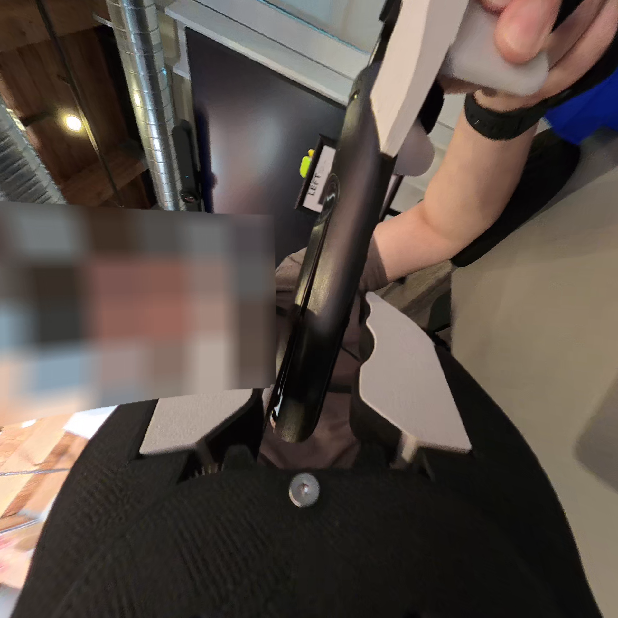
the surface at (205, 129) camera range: 1.5 m.
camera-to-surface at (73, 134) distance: 2.5 m.
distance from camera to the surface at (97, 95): 2.5 m.
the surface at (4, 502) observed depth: 3.0 m.
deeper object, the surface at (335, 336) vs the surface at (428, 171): The surface at (428, 171).
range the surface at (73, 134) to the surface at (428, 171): 3.4 m.
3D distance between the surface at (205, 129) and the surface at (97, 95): 2.0 m.
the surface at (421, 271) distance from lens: 2.3 m.
